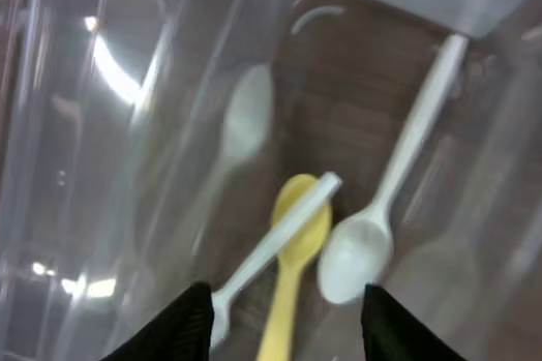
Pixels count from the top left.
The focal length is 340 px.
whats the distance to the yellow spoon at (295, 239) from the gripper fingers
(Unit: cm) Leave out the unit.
10.6

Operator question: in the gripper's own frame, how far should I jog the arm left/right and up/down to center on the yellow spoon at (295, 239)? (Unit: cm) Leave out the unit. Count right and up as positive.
0.5, -4.7

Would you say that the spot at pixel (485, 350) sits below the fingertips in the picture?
yes

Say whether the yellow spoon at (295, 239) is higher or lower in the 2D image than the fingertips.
higher

